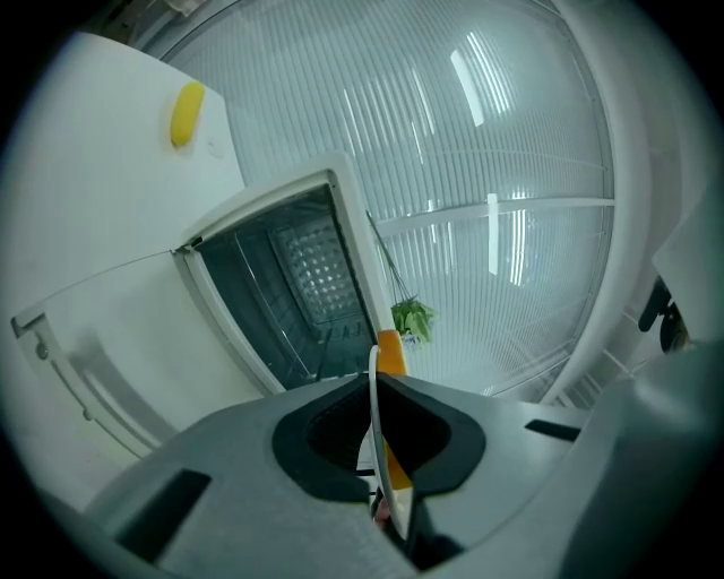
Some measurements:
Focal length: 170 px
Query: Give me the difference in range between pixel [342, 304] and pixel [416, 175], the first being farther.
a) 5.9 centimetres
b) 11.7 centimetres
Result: b)
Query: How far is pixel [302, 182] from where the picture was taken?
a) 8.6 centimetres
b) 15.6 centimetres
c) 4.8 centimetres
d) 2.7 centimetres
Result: b)
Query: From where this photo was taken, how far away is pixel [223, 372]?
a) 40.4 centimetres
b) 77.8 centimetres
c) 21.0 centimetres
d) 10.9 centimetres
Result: c)
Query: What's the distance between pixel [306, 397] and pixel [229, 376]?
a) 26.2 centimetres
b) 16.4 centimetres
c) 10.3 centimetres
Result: a)
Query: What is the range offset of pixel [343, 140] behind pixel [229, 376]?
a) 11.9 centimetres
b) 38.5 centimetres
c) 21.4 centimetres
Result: a)
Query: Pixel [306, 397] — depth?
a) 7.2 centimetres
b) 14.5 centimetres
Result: a)
